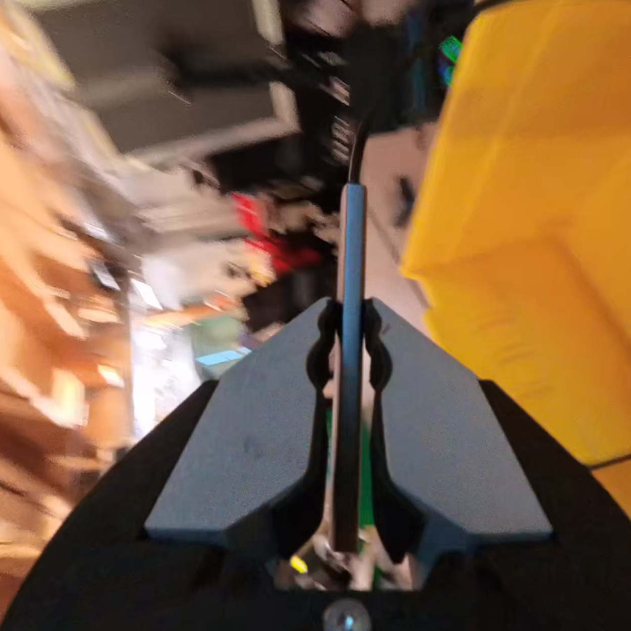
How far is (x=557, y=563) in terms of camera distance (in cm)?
5.4

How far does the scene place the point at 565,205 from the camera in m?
0.23

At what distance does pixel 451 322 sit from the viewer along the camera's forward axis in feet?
0.77

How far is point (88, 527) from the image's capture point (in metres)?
0.07

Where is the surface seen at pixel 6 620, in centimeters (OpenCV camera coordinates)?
(-4.0, 4.1, 5.5)

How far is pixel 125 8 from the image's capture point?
535 mm

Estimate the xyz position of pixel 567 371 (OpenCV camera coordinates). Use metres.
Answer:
(0.143, 0.032, 0.214)

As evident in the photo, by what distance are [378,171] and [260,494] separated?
0.53 meters

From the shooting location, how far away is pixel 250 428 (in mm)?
82

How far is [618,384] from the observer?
0.21 meters

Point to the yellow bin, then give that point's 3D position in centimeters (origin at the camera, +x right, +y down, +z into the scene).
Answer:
[628, 222], at (16.5, -4.7, 20.1)

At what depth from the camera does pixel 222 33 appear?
57.8 cm
